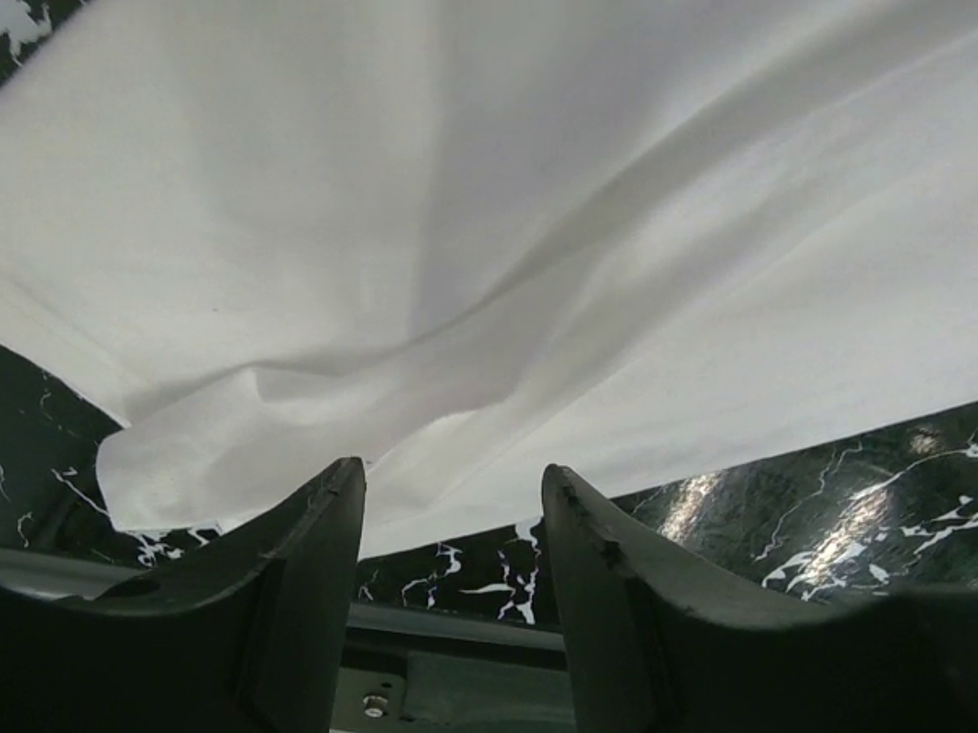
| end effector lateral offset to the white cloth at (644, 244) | 4.7 centimetres right |
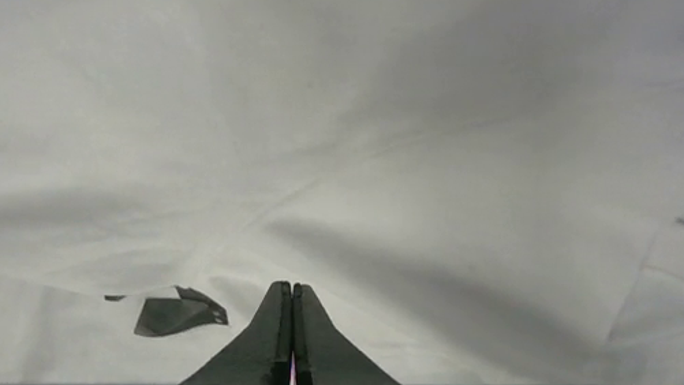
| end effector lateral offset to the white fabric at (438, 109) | 4.9 centimetres right |
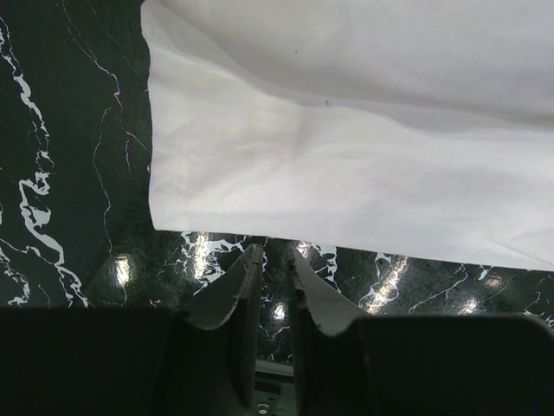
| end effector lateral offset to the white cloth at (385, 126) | 6.0 centimetres right |
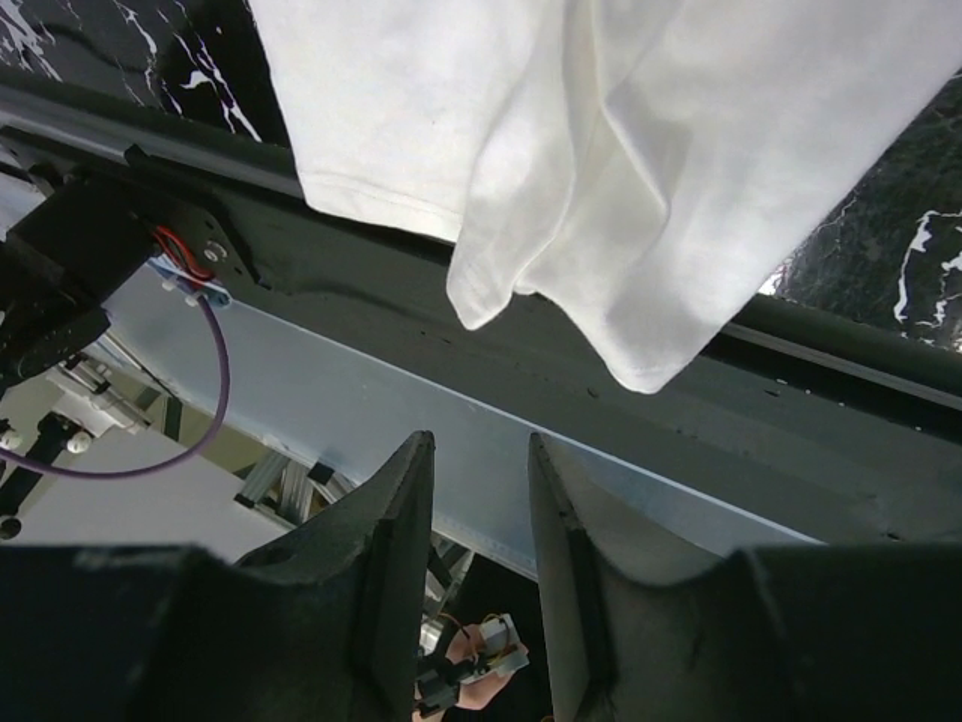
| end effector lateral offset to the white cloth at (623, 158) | 3.8 centimetres right |
